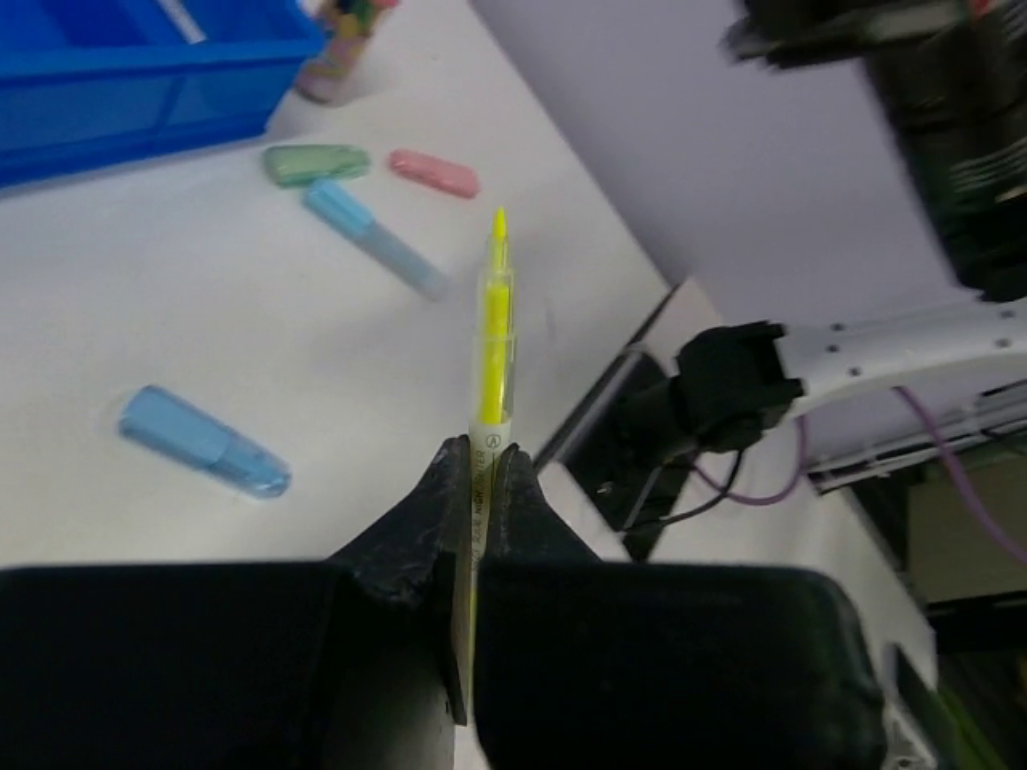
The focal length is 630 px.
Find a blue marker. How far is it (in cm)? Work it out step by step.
Pixel: (166, 424)
Opposite edges: (128, 404), (288, 484)
Apparent size = √((288 - 128)² + (484 - 404)²) = 179 px
Actual size ≈ 8.5 cm
Depth = focal length × actual size / apparent size = 630 × 8.5 / 179 = 29.9 cm
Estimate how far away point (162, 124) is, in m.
0.34
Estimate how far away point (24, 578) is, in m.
0.03
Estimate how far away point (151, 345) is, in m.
0.32
